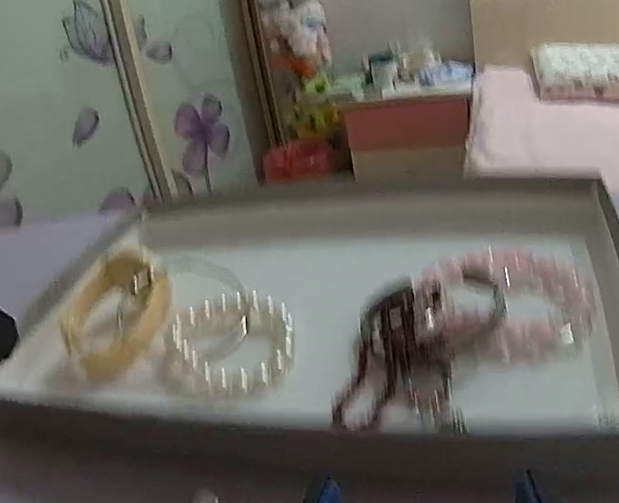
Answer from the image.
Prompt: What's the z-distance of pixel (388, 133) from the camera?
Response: 6.5 feet

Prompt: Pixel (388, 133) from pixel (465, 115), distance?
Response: 0.9 feet

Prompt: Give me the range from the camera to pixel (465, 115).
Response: 6.1 feet

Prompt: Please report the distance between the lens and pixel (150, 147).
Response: 5.5 feet

